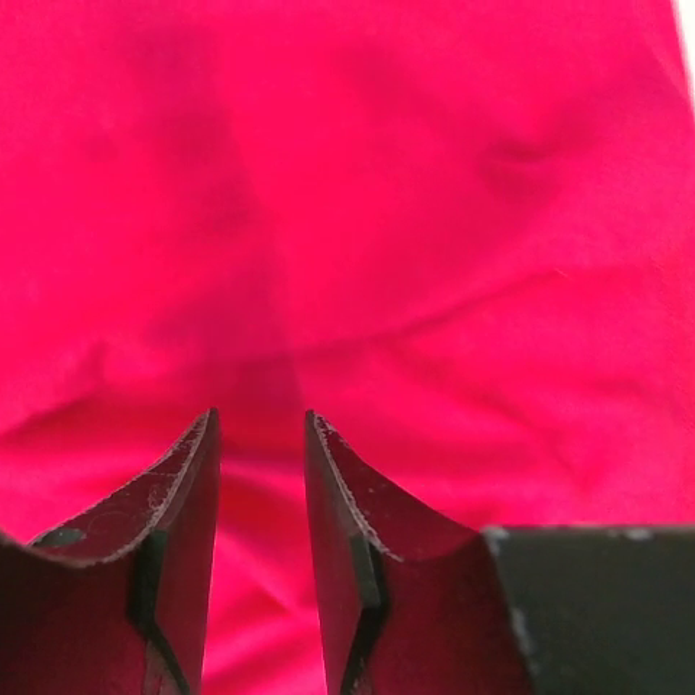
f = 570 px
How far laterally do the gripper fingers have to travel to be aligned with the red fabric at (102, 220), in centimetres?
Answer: left: 4.2 centimetres
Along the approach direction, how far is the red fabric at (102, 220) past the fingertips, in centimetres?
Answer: 4.2 centimetres
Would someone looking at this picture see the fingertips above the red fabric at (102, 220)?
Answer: no
